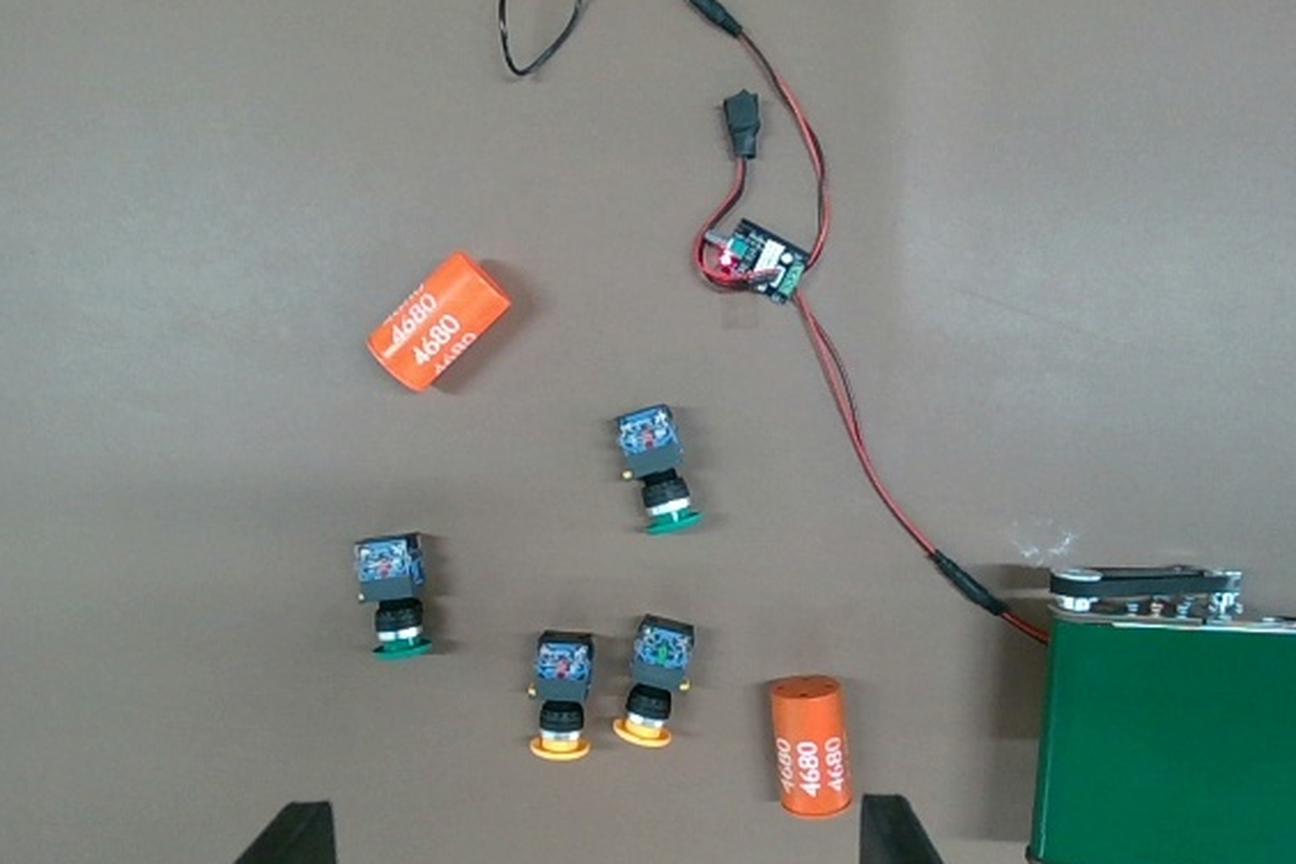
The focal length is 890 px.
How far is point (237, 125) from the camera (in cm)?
56.6
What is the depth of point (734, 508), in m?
0.58
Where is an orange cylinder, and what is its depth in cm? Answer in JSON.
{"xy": [807, 718], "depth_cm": 55.2}
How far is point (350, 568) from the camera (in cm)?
59.8
